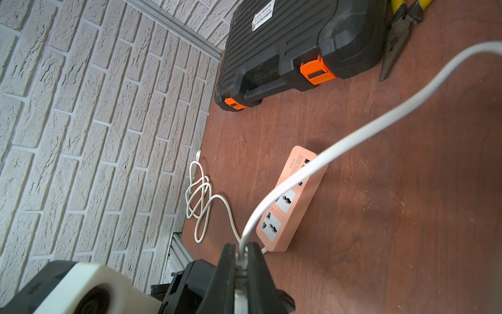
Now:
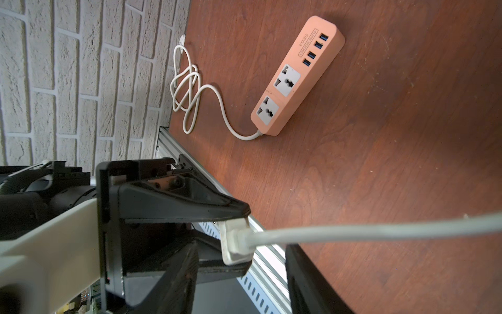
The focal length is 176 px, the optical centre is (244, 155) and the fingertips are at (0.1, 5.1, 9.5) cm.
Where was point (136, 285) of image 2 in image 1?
out of view
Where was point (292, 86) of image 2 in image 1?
[290, 203]
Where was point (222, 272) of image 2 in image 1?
out of view
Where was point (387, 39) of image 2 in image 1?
[364, 161]
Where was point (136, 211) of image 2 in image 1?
out of view
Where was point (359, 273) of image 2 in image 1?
out of view
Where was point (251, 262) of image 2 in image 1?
out of view
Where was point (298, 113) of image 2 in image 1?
[302, 227]
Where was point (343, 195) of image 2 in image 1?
out of view
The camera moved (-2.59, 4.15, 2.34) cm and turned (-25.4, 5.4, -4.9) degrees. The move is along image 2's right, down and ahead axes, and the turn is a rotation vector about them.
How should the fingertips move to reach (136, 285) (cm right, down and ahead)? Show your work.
Same point in image 1: out of view, so can't triangulate
Depth by eye ≈ 11.9 cm
Right of the camera ≈ -7.3 cm
Down from the camera ≈ 8.2 cm
Offset = (right, down, depth) - fingertips = (-7.3, 8.2, 11.9) - (0.1, 5.1, 9.5) = (-7.4, 3.1, 2.4) cm
Between the fingers? no
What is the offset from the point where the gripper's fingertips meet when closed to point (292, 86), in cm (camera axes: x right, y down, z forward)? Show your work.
Same point in image 1: (290, 203)
Lens distortion: small, but non-square pixels can throw off triangulation
Depth by eye ≈ 25.1 cm
Right of the camera ≈ 6.9 cm
Down from the camera ≈ -9.1 cm
Offset = (right, down, depth) - fingertips = (6.9, -9.1, 25.1) - (0.1, 5.1, 9.5) = (6.8, -14.2, 15.6) cm
Between the fingers? no
